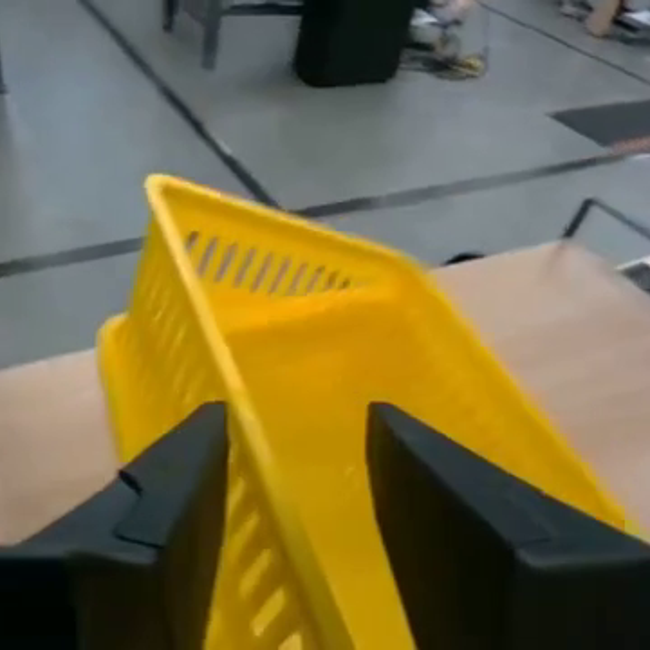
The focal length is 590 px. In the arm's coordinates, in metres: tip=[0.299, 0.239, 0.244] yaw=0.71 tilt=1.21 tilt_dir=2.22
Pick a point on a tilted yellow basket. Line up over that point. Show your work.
Tilted yellow basket: at (340, 363)
Where the gripper would land: below the image
Offset right in the image ≈ 0.031 m
Offset up in the image ≈ 0.084 m
Image right, in the arm's axes = (cos(yaw), sin(yaw)) = (cos(0.71), sin(0.71)) = (0.758, 0.652)
Image up, in the arm's axes = (-sin(yaw), cos(yaw)) = (-0.652, 0.758)
Move = offset right × image right + offset up × image up = 0.031 × (0.758, 0.652) + 0.084 × (-0.652, 0.758) = (-0.031, 0.084) m
Goal = tip + move = (0.299, 0.239) + (-0.031, 0.084) = (0.268, 0.323) m
Length of the move = √((-0.031)² + 0.084²) = 0.090 m
Lined up before moving (within 0.02 m)? 0.090 ≥ 0.02, so no
